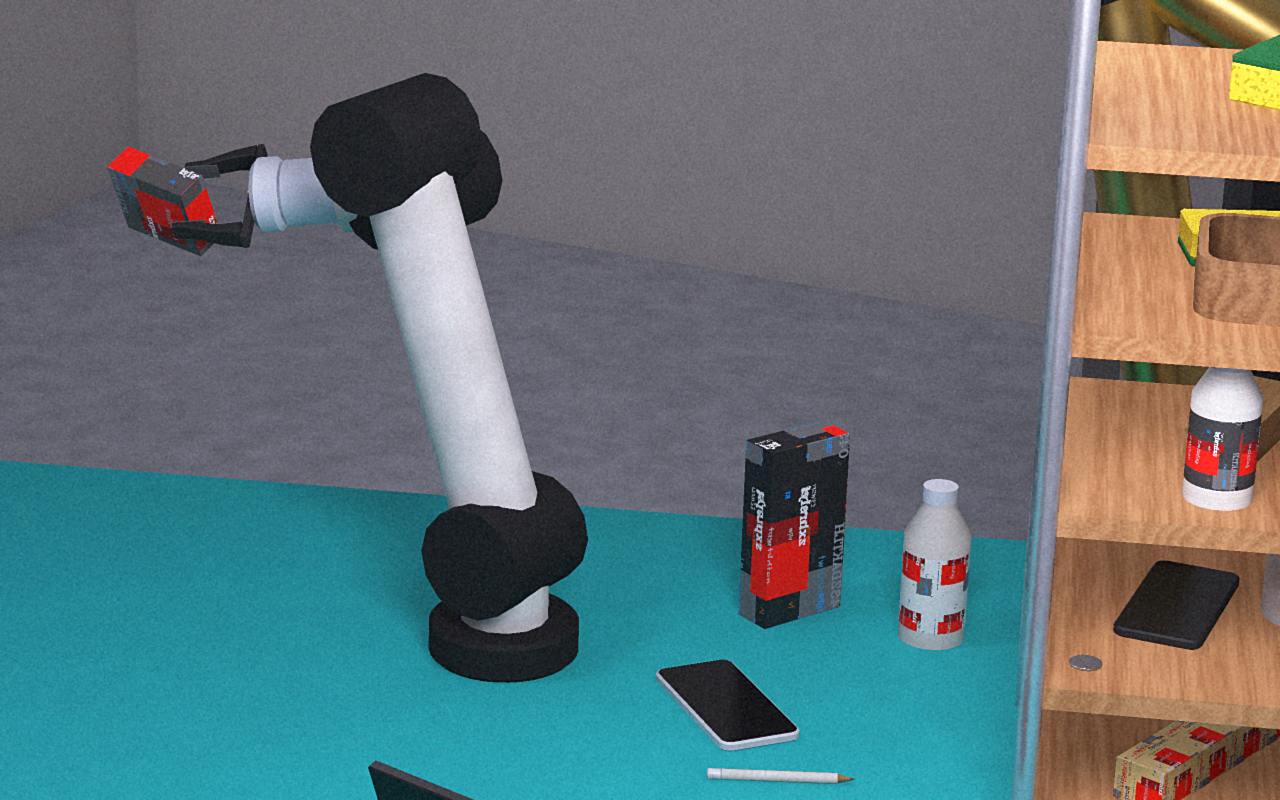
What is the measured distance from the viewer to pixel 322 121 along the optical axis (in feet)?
8.704

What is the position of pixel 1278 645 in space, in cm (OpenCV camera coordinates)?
(48.8, 18.8, 247.0)

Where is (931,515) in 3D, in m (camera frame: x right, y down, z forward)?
(0.251, 0.099, 2.781)

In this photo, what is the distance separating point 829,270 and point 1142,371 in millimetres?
2969

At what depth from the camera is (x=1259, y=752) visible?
2608mm

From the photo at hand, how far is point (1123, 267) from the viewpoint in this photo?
7.976ft

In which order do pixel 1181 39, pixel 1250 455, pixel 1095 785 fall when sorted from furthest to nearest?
pixel 1181 39 → pixel 1095 785 → pixel 1250 455

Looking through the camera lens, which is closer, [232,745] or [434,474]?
[232,745]

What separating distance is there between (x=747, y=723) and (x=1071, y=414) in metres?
0.376

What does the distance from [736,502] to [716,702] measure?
6.818 feet

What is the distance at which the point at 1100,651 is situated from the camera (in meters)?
2.451

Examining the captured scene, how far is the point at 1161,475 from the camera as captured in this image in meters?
2.415

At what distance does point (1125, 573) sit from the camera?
2.589 metres

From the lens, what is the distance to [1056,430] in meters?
2.308

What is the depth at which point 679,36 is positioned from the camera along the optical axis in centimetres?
563.9

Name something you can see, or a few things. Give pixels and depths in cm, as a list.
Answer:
- bottle (935, 571): 278.5 cm

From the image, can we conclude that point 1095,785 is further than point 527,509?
No

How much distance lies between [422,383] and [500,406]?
0.223 feet
